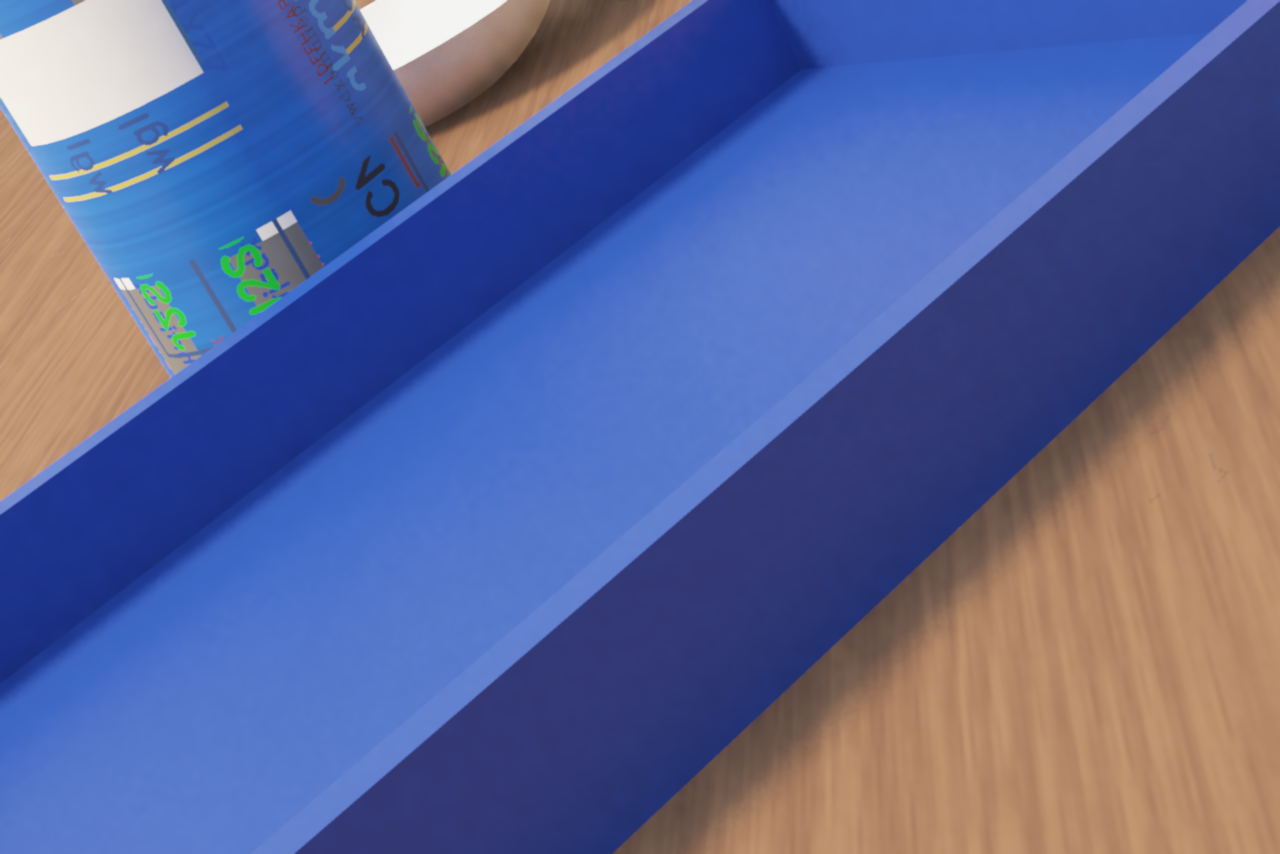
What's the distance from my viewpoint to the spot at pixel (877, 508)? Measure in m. 0.300 m
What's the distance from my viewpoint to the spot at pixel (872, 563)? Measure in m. 0.300 m
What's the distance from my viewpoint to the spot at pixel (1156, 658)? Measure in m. 0.262 m
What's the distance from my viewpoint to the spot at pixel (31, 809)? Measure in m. 0.362 m
